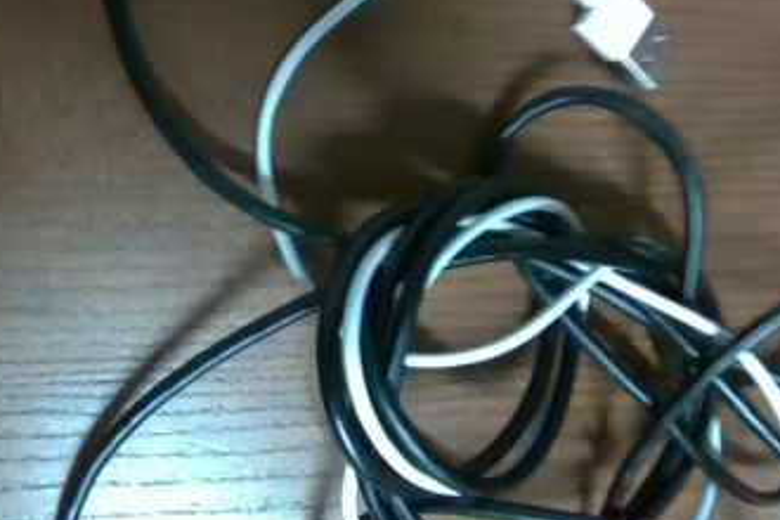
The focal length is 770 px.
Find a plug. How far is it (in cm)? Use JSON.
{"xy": [618, 27], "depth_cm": 18.1}
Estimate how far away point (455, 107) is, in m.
0.182
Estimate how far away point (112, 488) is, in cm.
18.4
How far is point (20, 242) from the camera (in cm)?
16.5
